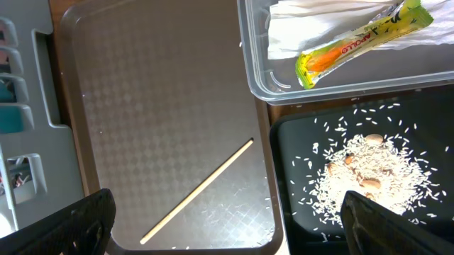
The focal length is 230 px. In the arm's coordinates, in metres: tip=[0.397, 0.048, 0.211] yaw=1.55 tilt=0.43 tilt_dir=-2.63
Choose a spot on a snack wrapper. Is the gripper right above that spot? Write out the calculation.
Snack wrapper: pixel (408, 18)
Spot straight below the gripper: (262, 144)
Error right in the image ≈ 0.143 m
Error up in the image ≈ 0.135 m
Image right, in the arm's axes = (cos(yaw), sin(yaw)) = (cos(1.55), sin(1.55)) = (0.021, 1.000)
Image up, in the arm's axes = (-sin(yaw), cos(yaw)) = (-1.000, 0.021)
Move = error right * image right + error up * image up = 0.143 * (0.021, 1.000) + 0.135 * (-1.000, 0.021) = (-0.132, 0.146) m
Target = tip + move = (0.397, 0.048) + (-0.132, 0.146) = (0.265, 0.194) m
Distance to move = sqrt((-0.132)^2 + 0.146^2) = 0.197 m
Lined up (within 0.02 m)? 0.197 >= 0.02, so no
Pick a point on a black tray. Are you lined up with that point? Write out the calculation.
Black tray: pixel (424, 109)
Spot straight below the gripper: (262, 144)
Error right in the image ≈ 0.179 m
Error up in the image ≈ 0.047 m
Image right, in the arm's axes = (cos(yaw), sin(yaw)) = (cos(1.55), sin(1.55)) = (0.021, 1.000)
Image up, in the arm's axes = (-sin(yaw), cos(yaw)) = (-1.000, 0.021)
Move = error right * image right + error up * image up = 0.179 * (0.021, 1.000) + 0.047 * (-1.000, 0.021) = (-0.043, 0.180) m
Target = tip + move = (0.397, 0.048) + (-0.043, 0.180) = (0.354, 0.228) m
Distance to move = sqrt((-0.043)^2 + 0.180^2) = 0.185 m
Lined up (within 0.02 m)? 0.185 >= 0.02, so no
